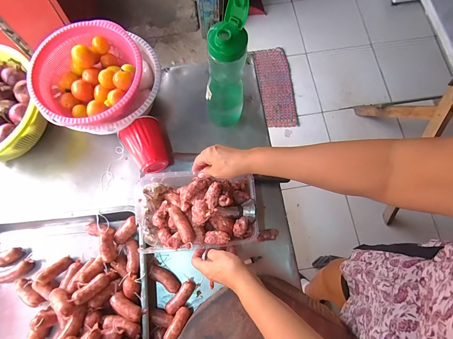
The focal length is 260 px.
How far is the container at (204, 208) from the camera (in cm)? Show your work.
Opposite edges: (135, 213), (256, 206)
Physical size ~ 25.3 cm
Size in pixels = sqrt((256 - 135)**2 + (213 - 206)**2) = 121 px
Distance = focal length * physical size / size in pixels = 260 * 25.3 / 121 = 54.4 cm
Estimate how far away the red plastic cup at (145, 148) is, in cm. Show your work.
Opposite edges: (133, 121), (165, 169)
Physical size ~ 13.5 cm
Size in pixels = sqrt((165 - 133)**2 + (169 - 121)**2) = 58 px
Distance = focal length * physical size / size in pixels = 260 * 13.5 / 58 = 60.5 cm
